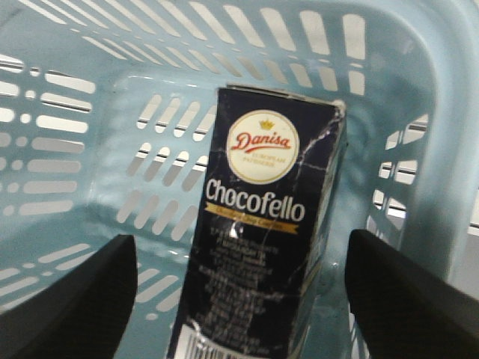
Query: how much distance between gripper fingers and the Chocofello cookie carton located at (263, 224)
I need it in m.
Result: 0.017 m
